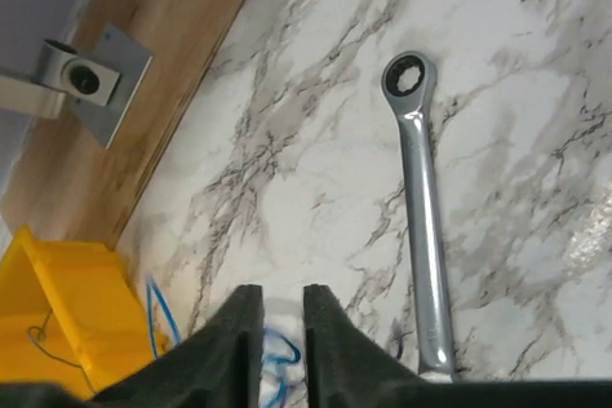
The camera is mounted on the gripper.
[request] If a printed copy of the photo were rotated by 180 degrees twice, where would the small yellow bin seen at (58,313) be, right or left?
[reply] Left
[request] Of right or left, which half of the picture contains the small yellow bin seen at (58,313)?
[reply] Left
